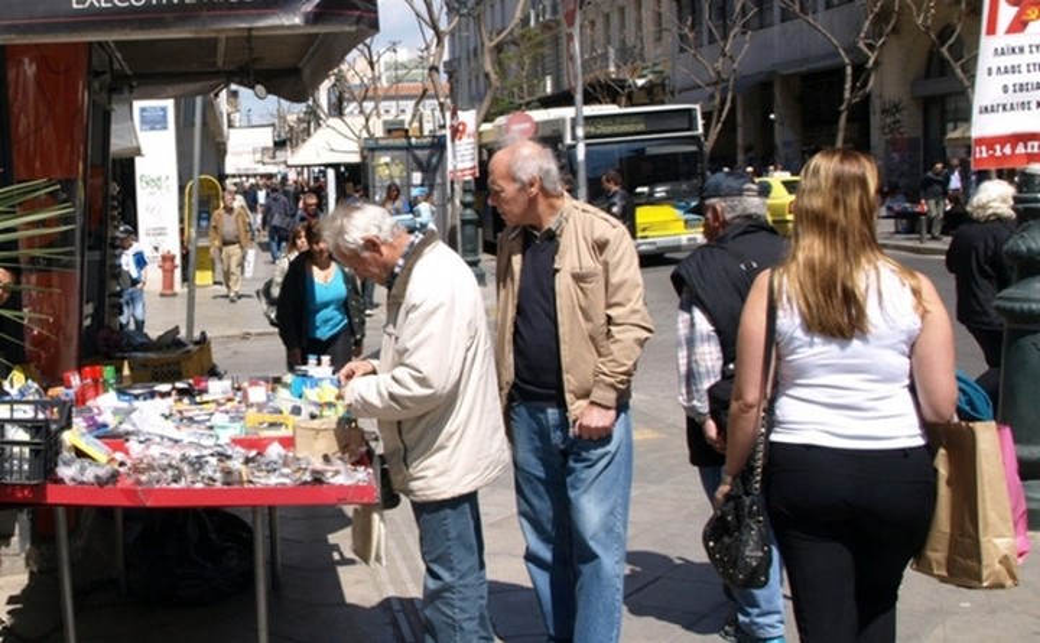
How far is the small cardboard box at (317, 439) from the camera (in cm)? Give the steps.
Edges: (293, 439), (337, 439)
True size ≈ 15.2 cm
Size in pixels = 337 − 293 = 44 px
Focal length ≈ 1300 px
Distance = focal length × true size ÷ size in pixels = 1300 × 15.2 ÷ 44 = 449.1 cm
